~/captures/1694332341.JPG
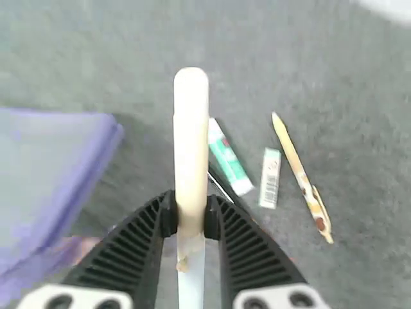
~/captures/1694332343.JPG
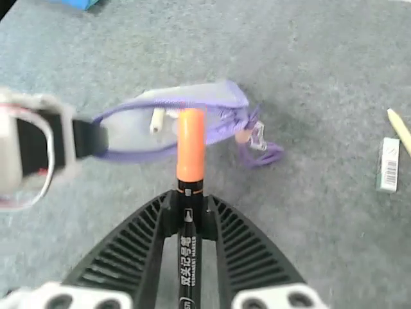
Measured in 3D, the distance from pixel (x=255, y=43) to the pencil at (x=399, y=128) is 0.22 m.
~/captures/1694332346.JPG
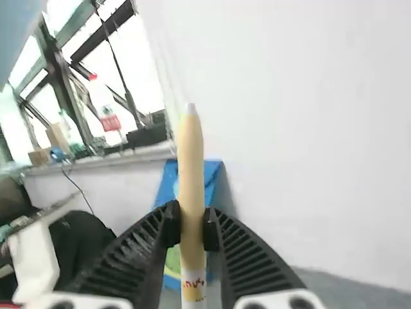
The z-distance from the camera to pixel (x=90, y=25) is 1.13 m.
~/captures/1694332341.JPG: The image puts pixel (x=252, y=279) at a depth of 0.08 m.
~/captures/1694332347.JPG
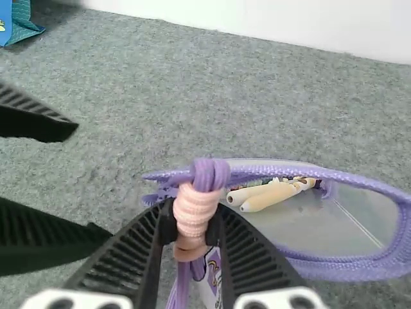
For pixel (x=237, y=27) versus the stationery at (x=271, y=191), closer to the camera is the stationery at (x=271, y=191).
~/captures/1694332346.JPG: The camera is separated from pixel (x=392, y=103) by 0.37 m.
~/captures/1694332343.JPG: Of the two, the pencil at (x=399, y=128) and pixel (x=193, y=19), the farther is pixel (x=193, y=19).
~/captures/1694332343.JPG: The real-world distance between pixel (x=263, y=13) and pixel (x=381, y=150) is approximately 0.26 m.
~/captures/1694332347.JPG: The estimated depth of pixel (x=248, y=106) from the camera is 0.39 m.
